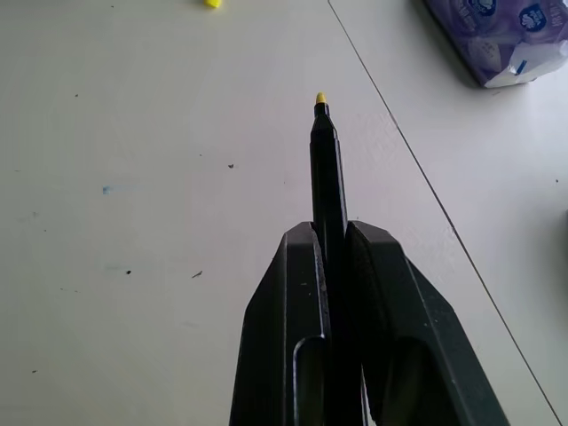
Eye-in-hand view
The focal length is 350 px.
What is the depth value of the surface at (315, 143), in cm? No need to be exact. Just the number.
10
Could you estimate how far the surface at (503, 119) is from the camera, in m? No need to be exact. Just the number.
0.28
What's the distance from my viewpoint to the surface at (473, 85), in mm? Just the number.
290
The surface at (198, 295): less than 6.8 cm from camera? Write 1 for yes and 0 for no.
0
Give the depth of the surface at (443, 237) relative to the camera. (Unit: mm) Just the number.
222
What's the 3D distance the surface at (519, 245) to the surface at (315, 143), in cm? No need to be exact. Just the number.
21
